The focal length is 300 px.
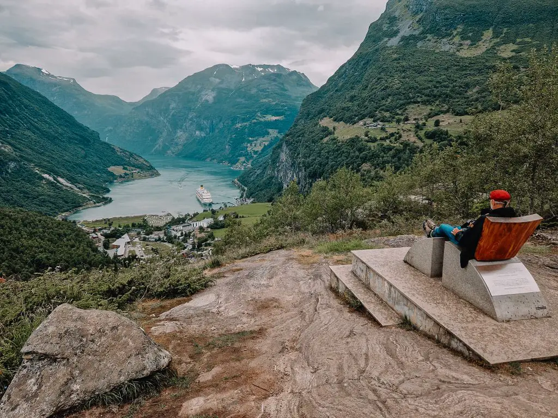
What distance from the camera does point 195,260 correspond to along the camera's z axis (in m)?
16.5

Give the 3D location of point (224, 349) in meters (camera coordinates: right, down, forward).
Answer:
(-0.98, 2.55, 5.34)

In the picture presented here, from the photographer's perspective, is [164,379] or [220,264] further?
[220,264]

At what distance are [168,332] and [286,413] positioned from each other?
352 centimetres

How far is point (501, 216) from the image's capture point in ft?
16.1

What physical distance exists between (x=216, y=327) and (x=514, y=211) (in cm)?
607

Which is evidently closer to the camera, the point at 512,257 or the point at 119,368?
the point at 119,368

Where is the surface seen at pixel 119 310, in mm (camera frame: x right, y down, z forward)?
(-3730, 2370, 6887)

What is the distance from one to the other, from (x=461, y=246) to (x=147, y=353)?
5.55m

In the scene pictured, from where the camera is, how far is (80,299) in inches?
278

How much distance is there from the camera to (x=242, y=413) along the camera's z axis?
11.5ft

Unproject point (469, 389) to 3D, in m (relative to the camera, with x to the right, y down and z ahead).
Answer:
(2.34, 2.21, 3.62)

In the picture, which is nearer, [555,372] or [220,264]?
[555,372]

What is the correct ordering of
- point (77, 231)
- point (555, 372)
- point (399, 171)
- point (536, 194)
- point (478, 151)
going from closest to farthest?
point (555, 372), point (536, 194), point (478, 151), point (399, 171), point (77, 231)

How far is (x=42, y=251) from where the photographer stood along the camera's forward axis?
50844 mm

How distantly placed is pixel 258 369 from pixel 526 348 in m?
3.85

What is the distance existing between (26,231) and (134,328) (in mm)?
65251

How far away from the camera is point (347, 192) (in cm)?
2234

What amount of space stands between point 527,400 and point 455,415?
905mm

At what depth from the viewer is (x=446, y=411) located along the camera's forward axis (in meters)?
3.27

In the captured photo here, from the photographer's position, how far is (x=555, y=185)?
11.0m

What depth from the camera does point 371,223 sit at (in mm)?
21938

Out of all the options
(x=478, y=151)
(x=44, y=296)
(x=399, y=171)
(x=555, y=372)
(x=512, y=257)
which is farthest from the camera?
(x=399, y=171)
